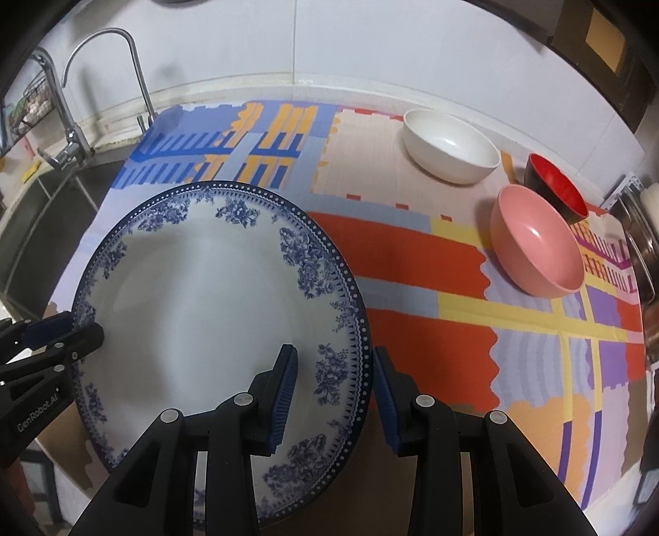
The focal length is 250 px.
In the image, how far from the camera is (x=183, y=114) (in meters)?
0.308

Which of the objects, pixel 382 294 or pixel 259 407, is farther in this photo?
pixel 382 294

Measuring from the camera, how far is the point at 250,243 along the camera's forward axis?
15.2cm

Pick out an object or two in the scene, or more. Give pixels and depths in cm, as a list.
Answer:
- empty blue-floral white porcelain plate [205, 288]: 15.4 cm

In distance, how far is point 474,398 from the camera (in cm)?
15.9

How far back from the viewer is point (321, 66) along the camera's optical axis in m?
0.279

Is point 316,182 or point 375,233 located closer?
point 375,233

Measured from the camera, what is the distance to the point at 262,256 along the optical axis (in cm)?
15.2

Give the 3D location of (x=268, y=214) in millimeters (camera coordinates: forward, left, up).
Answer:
(146, 39, 42)

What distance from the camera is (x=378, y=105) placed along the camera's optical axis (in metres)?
0.316

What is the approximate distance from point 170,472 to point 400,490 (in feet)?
0.502

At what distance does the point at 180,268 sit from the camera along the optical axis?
0.500 feet

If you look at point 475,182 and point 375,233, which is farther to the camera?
point 475,182

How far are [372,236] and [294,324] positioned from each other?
0.383 ft

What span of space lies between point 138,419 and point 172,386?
3.8cm

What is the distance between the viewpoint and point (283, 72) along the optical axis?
290mm

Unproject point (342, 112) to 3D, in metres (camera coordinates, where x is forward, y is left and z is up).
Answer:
(0.316, -0.014, 0.254)

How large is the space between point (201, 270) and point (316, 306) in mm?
85
